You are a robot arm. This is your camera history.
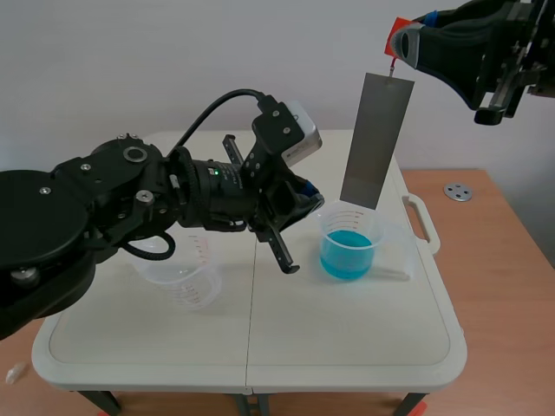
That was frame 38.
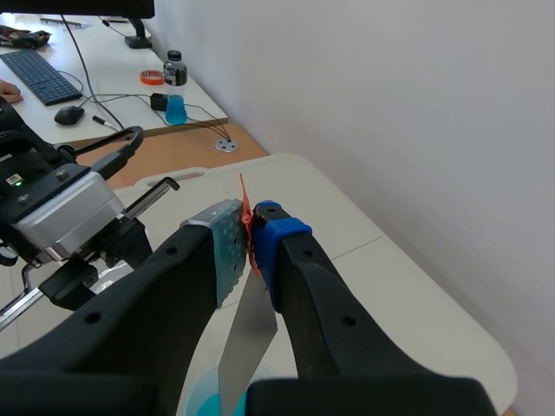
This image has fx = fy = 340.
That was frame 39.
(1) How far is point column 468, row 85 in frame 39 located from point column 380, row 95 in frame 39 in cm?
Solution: 17.5 centimetres
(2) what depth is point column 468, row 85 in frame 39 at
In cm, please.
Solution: 53.7 centimetres
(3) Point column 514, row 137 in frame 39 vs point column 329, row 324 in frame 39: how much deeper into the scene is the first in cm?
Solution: 43.9 centimetres
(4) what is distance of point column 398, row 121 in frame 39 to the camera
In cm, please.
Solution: 66.0 centimetres
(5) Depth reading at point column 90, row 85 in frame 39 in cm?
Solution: 117.4 centimetres
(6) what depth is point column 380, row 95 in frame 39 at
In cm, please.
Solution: 67.8 centimetres
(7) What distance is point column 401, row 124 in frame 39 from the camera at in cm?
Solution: 65.6 centimetres
